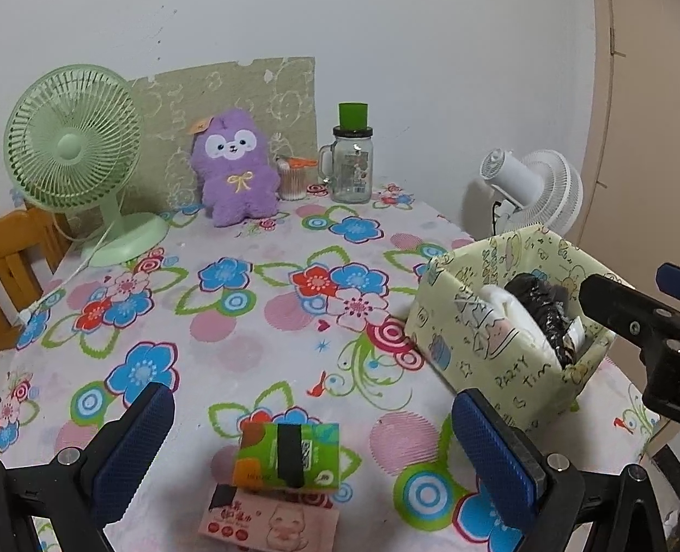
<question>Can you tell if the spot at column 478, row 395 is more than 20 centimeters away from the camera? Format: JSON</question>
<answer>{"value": false}</answer>
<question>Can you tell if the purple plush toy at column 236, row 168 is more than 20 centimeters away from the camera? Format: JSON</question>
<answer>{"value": true}</answer>
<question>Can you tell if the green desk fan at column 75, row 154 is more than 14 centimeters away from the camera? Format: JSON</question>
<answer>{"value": true}</answer>
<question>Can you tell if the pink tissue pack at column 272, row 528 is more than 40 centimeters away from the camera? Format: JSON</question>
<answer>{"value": false}</answer>
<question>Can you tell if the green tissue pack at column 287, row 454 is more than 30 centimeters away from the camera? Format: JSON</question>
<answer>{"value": false}</answer>
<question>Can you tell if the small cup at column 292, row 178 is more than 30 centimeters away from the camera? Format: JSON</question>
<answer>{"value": true}</answer>
